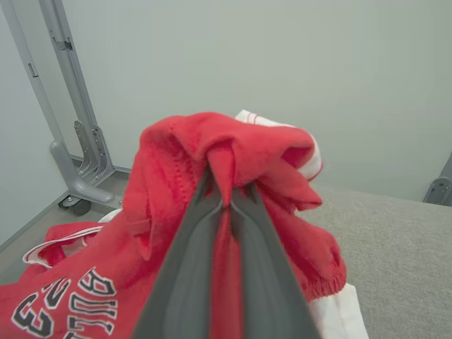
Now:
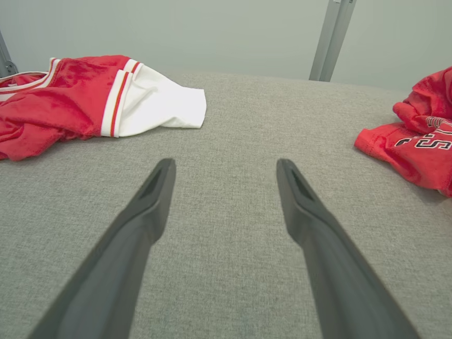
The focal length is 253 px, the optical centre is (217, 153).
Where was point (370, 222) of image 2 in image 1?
out of view
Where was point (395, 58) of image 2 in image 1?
out of view
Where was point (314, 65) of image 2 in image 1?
out of view
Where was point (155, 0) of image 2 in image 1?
[250, 74]
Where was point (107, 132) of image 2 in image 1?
out of view
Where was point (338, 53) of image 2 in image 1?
out of view
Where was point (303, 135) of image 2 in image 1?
out of view
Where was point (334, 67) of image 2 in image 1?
out of view
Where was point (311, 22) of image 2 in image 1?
out of view
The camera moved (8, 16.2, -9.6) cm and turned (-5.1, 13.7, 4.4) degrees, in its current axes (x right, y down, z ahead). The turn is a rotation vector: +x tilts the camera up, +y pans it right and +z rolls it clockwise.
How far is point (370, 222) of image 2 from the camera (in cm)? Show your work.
Same point in image 1: out of view, so can't triangulate
Depth by eye ~ 19.5 cm
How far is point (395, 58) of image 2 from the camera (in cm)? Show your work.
Same point in image 1: out of view, so can't triangulate
Depth by eye ~ 66.6 cm
